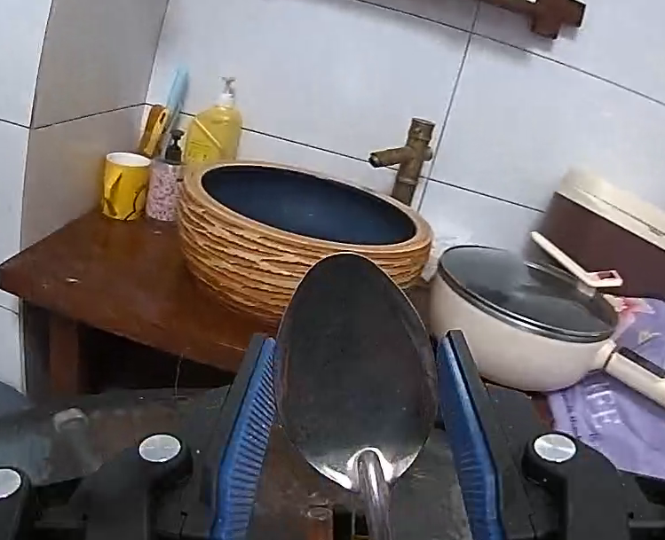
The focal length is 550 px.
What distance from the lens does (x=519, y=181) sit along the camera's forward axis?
3.420ft

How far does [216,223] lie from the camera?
2.231 feet

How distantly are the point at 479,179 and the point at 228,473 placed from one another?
1.036 metres

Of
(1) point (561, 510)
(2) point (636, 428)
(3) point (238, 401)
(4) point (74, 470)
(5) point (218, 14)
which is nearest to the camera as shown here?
(1) point (561, 510)

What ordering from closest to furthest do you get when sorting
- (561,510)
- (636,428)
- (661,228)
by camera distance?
(561,510) < (636,428) < (661,228)

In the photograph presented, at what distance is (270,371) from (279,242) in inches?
21.47

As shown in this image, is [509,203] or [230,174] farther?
[509,203]

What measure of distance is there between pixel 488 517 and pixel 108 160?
3.143ft

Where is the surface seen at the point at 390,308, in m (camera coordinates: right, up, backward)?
(0.012, -0.008, -0.118)

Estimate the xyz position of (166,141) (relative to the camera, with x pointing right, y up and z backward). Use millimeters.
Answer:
(-329, 246, -1014)

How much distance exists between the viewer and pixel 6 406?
0.749 metres

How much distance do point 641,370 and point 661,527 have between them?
0.701m

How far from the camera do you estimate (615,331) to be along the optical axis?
0.747 metres

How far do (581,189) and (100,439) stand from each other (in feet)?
2.685

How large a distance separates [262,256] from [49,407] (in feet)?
1.028

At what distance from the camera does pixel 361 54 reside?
0.977 metres

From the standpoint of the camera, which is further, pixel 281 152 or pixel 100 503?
pixel 281 152

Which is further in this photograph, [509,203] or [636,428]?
[509,203]

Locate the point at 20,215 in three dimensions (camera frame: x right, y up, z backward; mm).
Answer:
(-461, 69, -709)

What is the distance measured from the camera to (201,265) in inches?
28.55

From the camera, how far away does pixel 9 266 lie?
2.213ft

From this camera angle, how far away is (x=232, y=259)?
2.243 feet

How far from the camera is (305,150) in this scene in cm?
105.1
